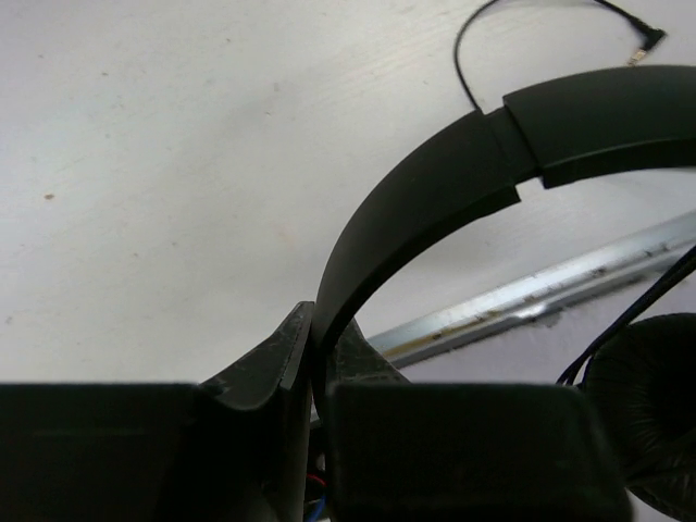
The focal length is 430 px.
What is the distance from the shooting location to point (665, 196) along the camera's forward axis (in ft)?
1.001

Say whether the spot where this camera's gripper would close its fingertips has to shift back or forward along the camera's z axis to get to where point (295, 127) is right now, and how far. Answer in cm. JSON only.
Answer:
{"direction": "forward", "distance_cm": 15.9}

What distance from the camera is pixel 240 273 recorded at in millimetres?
341

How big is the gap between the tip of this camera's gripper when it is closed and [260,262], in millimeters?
197

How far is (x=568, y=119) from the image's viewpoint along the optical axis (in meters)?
0.070

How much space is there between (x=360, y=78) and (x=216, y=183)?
0.426 feet

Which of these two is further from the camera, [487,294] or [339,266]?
[487,294]

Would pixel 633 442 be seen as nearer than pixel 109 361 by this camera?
Yes

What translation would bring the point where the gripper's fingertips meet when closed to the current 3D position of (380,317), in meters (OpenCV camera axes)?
(0.038, 0.025, 0.194)

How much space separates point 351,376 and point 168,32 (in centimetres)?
30.8

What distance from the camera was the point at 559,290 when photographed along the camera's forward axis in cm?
32.9

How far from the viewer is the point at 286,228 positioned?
329 mm

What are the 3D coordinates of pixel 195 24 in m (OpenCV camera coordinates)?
(-0.101, -0.168, 0.294)

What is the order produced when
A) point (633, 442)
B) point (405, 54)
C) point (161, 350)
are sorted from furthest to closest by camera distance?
point (161, 350)
point (405, 54)
point (633, 442)

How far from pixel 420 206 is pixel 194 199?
0.282 m

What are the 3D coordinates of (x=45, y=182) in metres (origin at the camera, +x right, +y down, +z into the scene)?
(-0.231, -0.065, 0.331)

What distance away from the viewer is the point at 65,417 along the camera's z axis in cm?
3.2

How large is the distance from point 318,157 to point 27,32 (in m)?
0.225

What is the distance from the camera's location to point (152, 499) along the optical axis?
0.102ft

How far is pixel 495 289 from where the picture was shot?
332mm

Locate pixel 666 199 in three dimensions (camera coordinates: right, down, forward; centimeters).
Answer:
(23.6, -4.8, 30.6)

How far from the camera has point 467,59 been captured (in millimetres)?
290

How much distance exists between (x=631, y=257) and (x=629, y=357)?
0.202 m

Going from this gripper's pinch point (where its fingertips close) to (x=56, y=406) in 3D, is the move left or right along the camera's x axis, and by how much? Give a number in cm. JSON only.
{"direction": "left", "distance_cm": 1.7}

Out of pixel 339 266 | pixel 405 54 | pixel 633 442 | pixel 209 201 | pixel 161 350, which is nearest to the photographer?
pixel 339 266

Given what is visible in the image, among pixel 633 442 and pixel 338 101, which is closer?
pixel 633 442

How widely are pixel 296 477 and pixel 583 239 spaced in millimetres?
306
